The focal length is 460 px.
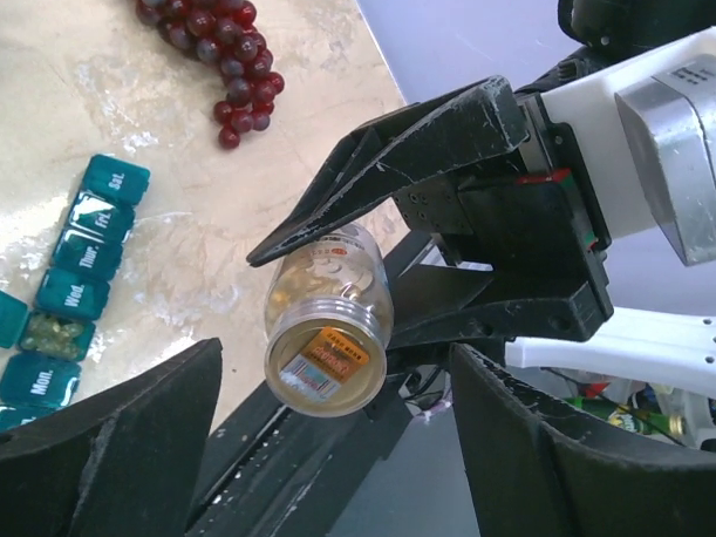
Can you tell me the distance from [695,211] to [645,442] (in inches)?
2.49

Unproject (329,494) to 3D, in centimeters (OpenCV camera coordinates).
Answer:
(-2.7, 21.4, 42.8)

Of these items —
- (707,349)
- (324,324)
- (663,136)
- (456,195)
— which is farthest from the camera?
(707,349)

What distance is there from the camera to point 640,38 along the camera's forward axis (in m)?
0.173

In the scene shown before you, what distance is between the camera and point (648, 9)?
166 millimetres

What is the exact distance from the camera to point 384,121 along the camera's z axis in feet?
0.641

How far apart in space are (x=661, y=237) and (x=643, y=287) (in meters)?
0.088

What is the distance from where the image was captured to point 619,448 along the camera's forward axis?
0.066 metres

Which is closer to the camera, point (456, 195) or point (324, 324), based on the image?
point (324, 324)

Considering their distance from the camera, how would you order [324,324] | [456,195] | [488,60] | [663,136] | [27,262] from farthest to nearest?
1. [488,60]
2. [27,262]
3. [456,195]
4. [324,324]
5. [663,136]

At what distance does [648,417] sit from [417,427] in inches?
14.56

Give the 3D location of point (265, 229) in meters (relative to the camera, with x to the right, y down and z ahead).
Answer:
(-0.088, -0.037, 0.437)

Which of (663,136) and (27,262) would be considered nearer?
(663,136)

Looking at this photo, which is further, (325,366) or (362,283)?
(362,283)

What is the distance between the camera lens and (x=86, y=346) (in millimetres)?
301

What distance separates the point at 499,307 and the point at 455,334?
25 millimetres

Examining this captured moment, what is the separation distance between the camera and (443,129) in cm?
14.8

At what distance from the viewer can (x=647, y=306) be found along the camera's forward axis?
2.214 ft

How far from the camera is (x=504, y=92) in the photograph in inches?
5.34

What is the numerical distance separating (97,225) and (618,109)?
313 millimetres

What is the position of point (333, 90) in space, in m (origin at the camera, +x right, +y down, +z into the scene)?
(-0.029, -0.207, 0.535)

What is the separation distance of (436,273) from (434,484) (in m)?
0.400

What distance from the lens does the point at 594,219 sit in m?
0.161
